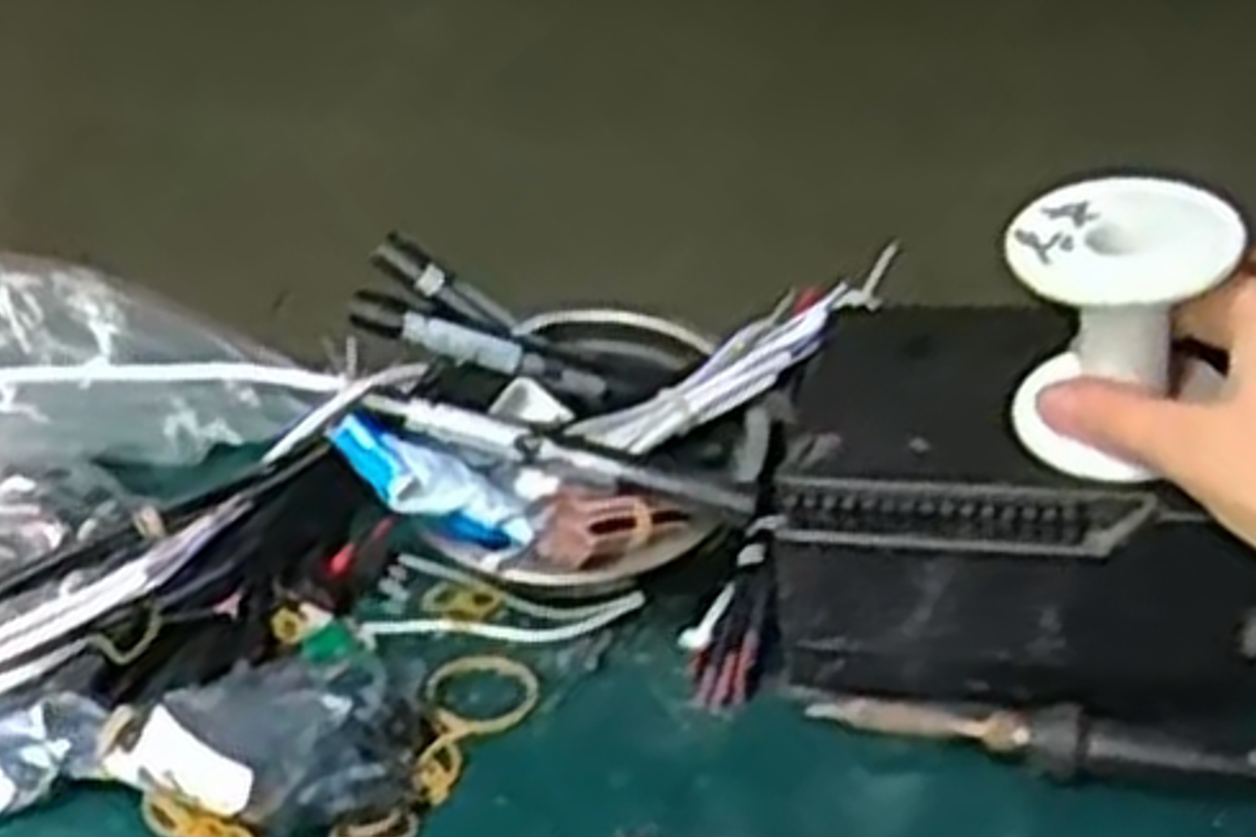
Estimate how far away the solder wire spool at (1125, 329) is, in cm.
58.8
